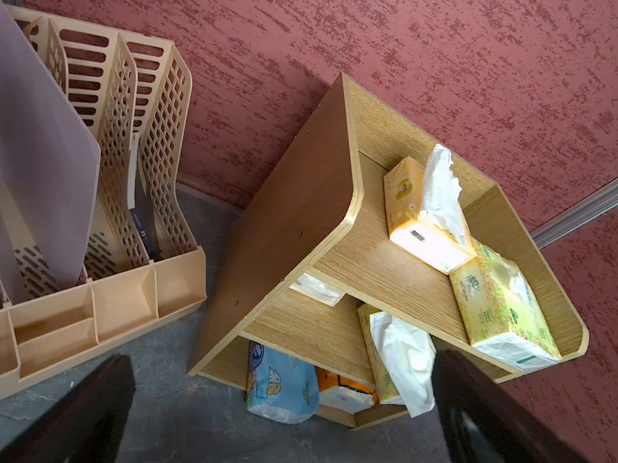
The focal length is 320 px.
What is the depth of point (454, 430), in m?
0.085
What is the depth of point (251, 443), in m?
0.468
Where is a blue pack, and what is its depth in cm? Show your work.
Location: (282, 381)
Opposite edges: (247, 381), (317, 385)
Apparent size = √((317 − 247)² + (385 − 381)²) = 70 px
Actual size ≈ 11.4 cm
Distance = focal length × actual size ÷ apparent size = 320 × 11.4 ÷ 70 = 52.1 cm
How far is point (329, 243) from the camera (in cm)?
26.8
